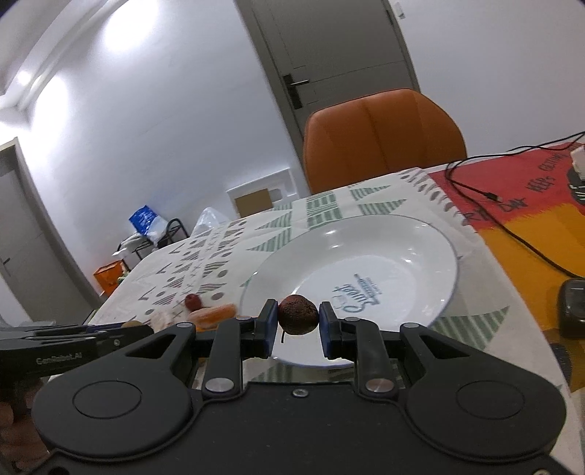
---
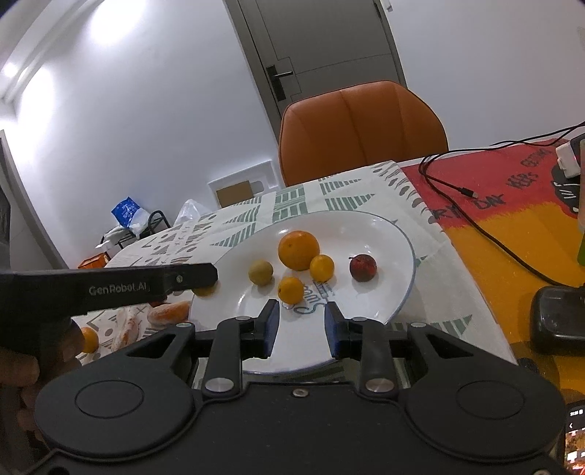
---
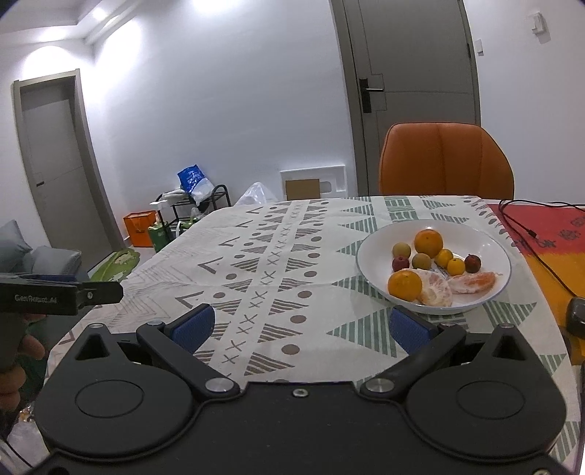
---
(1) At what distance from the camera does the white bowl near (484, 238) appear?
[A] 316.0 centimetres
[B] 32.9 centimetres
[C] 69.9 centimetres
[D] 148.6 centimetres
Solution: [B] 32.9 centimetres
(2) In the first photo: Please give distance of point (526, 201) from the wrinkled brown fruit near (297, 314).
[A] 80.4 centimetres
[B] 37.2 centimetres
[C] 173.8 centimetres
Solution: [B] 37.2 centimetres
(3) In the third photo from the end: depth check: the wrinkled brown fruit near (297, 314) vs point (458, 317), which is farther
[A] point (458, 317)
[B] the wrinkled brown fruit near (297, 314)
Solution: [A] point (458, 317)
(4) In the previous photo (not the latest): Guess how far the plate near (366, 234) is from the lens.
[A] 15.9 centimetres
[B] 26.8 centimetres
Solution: [B] 26.8 centimetres
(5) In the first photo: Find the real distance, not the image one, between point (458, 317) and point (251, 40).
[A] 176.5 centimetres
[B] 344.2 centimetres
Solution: [A] 176.5 centimetres
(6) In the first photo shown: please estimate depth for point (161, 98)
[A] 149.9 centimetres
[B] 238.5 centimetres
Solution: [A] 149.9 centimetres
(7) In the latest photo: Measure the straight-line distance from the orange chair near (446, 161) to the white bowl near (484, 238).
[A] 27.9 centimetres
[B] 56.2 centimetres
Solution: [B] 56.2 centimetres
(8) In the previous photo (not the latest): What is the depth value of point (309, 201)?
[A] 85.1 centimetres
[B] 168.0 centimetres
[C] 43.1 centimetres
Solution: [C] 43.1 centimetres
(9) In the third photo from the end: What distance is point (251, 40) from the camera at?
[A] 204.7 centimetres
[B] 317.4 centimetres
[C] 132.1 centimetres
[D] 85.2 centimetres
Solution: [C] 132.1 centimetres
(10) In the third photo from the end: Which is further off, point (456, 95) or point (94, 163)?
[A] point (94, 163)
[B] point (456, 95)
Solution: [A] point (94, 163)
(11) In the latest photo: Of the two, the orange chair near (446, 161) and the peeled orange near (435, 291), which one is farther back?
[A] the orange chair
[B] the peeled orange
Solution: [A] the orange chair
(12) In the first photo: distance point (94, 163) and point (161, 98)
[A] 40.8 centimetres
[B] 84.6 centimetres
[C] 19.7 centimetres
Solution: [B] 84.6 centimetres
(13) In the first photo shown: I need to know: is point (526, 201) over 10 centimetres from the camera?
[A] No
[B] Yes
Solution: [B] Yes
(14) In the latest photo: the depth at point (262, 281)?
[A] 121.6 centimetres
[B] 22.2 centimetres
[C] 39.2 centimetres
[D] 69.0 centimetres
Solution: [C] 39.2 centimetres
